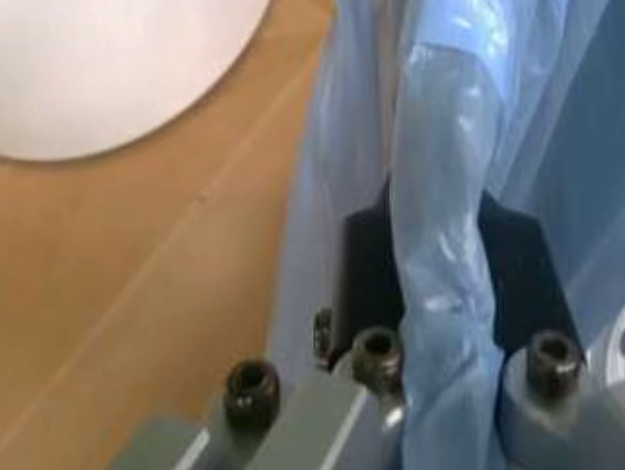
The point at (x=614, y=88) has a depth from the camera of twenty-one centimetres.
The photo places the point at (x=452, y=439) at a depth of nine centimetres.
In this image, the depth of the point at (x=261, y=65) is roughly fifty-five centimetres.
